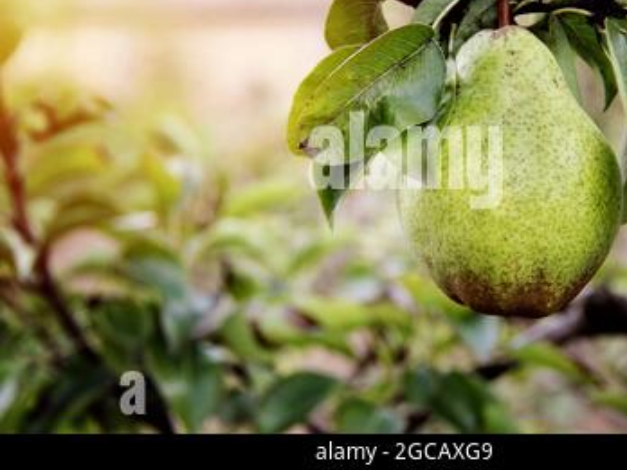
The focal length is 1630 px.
The green pear — depth (meters)? A rough figure will do. Reply in plain English.
Close to 0.54 metres.
How much distance separates the camera from the pear stem at 503,2 (meters)? A rough figure will do. Reply in plain English.
Roughly 0.57 metres.
Distance of the spot at 485,135 from the lens (meters)? A rough figure will do. Reply in plain English.
The camera is 0.55 metres from the spot at 485,135.
Distance of the spot at 534,108 from the lens (meters)? A rough figure will do. Reply in plain English.
I'd estimate 0.56 metres.
